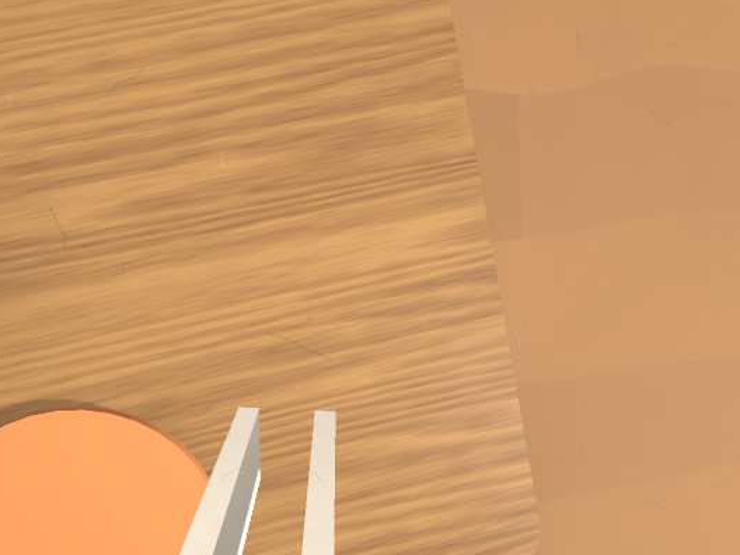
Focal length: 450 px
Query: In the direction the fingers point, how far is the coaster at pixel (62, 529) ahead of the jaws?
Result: about 0.030 meters
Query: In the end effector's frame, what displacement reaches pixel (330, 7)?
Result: right by 0.009 meters, then up by 0.119 meters, then forward by 0.085 meters
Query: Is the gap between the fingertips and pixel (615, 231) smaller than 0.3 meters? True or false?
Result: true
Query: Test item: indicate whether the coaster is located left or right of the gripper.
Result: left
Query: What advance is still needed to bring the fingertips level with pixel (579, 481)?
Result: about 0.063 meters
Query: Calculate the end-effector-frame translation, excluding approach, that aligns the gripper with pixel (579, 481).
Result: right by 0.116 meters, then down by 0.061 meters
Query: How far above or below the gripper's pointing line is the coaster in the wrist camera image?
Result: down by 0.058 meters
